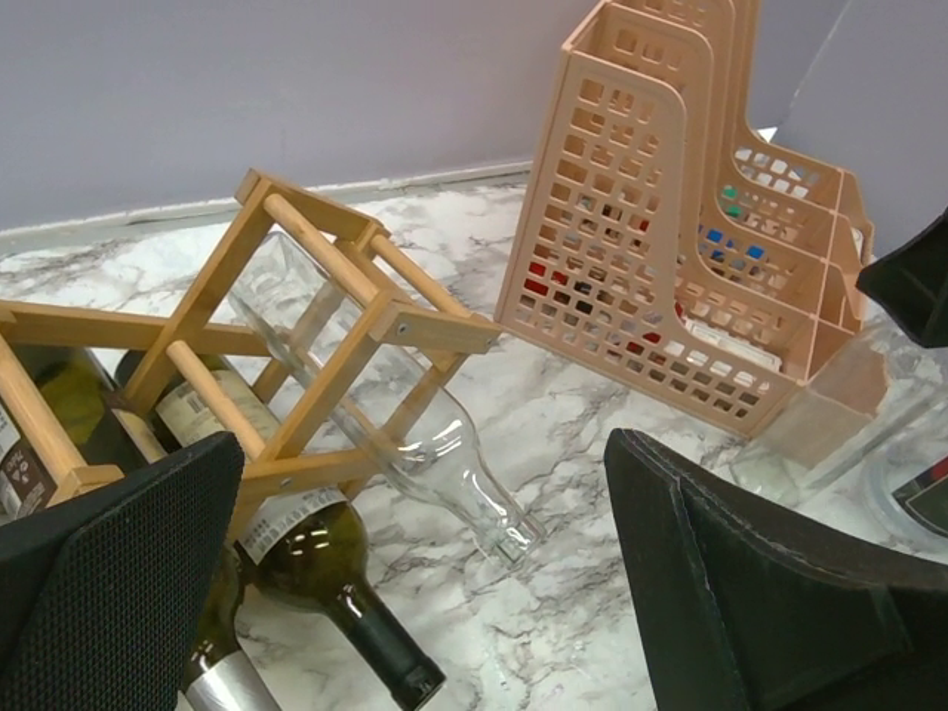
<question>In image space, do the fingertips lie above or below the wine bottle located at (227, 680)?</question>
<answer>Above.</answer>
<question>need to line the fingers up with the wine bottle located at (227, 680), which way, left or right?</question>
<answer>Left.</answer>
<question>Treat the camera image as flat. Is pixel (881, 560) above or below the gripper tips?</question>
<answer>Below.</answer>
